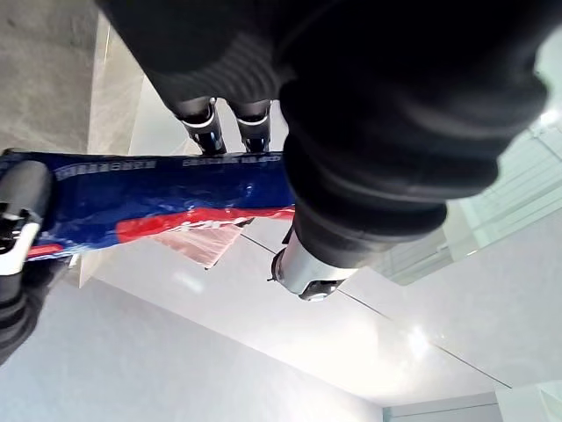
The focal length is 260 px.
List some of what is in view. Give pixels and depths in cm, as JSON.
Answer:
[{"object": "tube", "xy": [176, 188], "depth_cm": 14.5}]

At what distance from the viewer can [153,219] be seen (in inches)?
5.67

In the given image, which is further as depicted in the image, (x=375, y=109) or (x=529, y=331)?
(x=529, y=331)

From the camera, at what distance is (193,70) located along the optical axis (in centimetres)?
6.9

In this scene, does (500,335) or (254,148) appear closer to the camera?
(254,148)

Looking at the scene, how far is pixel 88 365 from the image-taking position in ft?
3.876

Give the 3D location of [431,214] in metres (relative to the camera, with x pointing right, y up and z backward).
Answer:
(0.033, 0.001, -0.062)

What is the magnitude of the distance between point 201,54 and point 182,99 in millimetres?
25

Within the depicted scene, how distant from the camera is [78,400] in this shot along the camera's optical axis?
43.31 inches

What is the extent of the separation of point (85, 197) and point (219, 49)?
12.4 centimetres

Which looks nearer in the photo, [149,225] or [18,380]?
[149,225]

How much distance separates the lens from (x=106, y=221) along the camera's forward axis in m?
0.140

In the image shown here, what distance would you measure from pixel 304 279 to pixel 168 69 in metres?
0.075

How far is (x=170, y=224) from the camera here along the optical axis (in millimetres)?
146

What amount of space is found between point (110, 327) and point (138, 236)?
1.502 metres

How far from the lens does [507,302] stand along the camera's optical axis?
1.013 meters

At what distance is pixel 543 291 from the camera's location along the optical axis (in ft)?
3.113

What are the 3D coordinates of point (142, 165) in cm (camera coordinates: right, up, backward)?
(-8.1, 3.0, -14.6)
